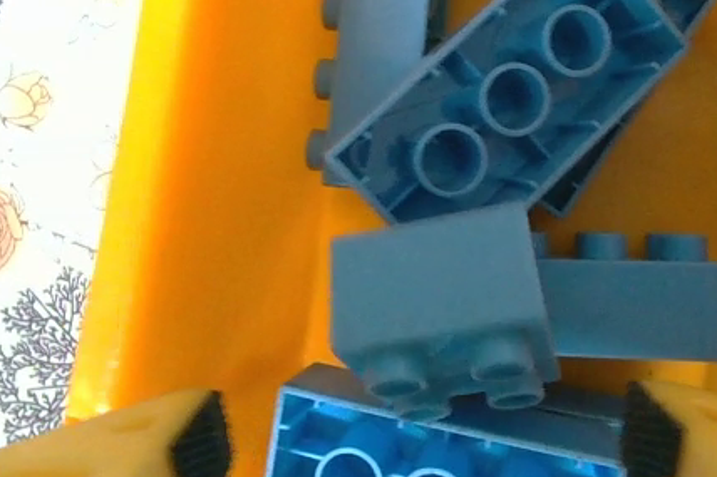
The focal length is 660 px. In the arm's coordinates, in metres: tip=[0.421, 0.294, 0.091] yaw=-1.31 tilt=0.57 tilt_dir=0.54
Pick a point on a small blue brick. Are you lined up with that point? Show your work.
Small blue brick: at (438, 302)
Where the gripper would land: (437, 398)
Offset right in the image ~ 0.001 m
Offset up in the image ~ 0.015 m
Image right, in the arm's axes = (cos(yaw), sin(yaw)) = (cos(-1.31), sin(-1.31)) = (0.258, -0.966)
Image up, in the arm's axes = (-sin(yaw), cos(yaw)) = (0.966, 0.258)
Move = offset right * image right + offset up * image up = 0.001 * (0.258, -0.966) + 0.015 * (0.966, 0.258) = (0.015, 0.003) m
New position = tip + move = (0.421, 0.294) + (0.015, 0.003) = (0.436, 0.297) m
Length of the move = sqrt(0.015**2 + 0.003**2) = 0.015 m
Lined up (within 0.02 m)? 0.015 < 0.02, so yes
